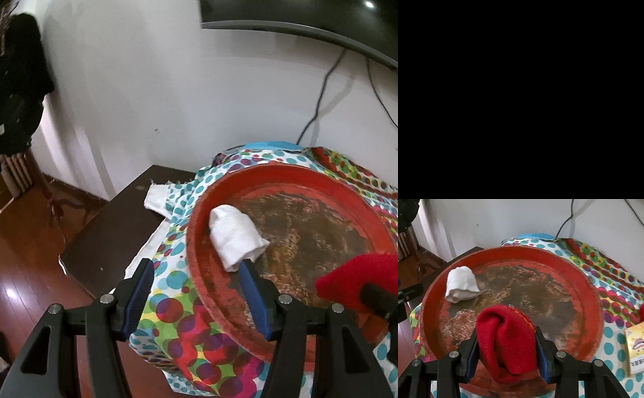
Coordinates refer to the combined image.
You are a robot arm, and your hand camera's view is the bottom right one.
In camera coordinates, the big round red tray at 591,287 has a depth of 22.9 cm.
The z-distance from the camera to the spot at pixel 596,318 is 19.2 cm.
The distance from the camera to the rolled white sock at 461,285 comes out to 22.1 cm.
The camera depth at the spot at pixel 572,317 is 22.5 cm.
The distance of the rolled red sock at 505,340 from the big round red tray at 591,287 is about 21.1 cm.
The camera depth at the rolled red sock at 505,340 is 8.4 cm.
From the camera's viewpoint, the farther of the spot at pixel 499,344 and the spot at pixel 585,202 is the spot at pixel 585,202.
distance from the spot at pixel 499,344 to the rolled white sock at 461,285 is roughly 17.4 cm
